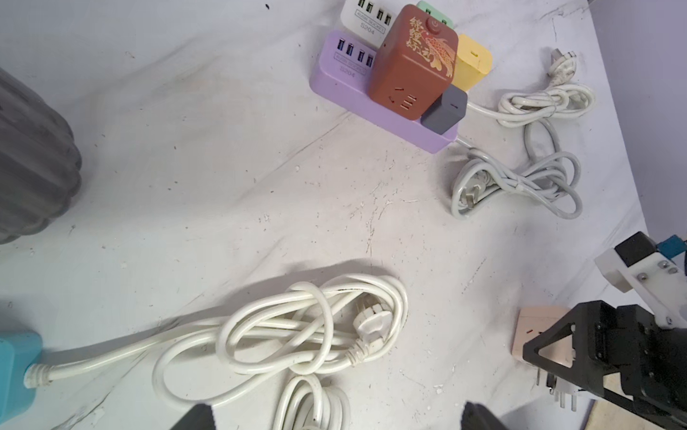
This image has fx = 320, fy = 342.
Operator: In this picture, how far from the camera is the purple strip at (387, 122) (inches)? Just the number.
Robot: 13.4
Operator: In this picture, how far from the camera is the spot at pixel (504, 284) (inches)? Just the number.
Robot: 14.4
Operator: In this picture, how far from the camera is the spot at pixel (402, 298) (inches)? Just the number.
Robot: 11.9
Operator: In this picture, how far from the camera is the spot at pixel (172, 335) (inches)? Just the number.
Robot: 9.3
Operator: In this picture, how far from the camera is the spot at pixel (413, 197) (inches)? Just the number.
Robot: 13.6
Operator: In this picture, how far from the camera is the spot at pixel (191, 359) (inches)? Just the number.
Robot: 9.4
